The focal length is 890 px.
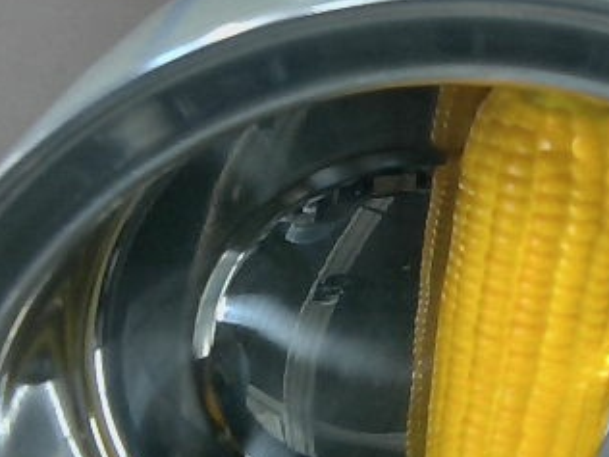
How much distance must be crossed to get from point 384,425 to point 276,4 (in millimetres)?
164

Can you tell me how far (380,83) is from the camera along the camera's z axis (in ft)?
0.501

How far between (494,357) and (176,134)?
0.096m

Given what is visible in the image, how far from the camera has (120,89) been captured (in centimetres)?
15.0

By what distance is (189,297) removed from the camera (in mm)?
256

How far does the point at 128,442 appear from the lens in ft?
0.830

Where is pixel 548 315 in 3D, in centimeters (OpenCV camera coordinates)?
(5.6, 2.0, 20.0)

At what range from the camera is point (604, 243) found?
19.1 cm

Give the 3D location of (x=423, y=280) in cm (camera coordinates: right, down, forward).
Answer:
(3.3, 1.5, 24.8)

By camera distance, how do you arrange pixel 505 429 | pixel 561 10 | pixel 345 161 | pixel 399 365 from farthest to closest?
pixel 399 365 → pixel 345 161 → pixel 505 429 → pixel 561 10

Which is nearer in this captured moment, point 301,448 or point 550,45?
point 550,45

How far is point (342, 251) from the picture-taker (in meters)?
0.258

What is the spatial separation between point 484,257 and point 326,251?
6.6cm

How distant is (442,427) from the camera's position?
0.226 metres

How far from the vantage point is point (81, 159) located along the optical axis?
15.7 cm

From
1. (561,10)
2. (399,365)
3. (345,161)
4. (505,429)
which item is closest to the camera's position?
(561,10)

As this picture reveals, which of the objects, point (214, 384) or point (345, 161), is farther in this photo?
point (214, 384)

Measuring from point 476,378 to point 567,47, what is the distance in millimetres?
94

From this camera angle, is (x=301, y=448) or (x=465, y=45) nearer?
(x=465, y=45)

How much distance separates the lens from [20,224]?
0.162 meters

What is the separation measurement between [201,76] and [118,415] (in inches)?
5.11

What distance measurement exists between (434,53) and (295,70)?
0.024 meters

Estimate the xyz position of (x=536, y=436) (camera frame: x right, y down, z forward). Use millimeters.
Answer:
(56, 50, 212)
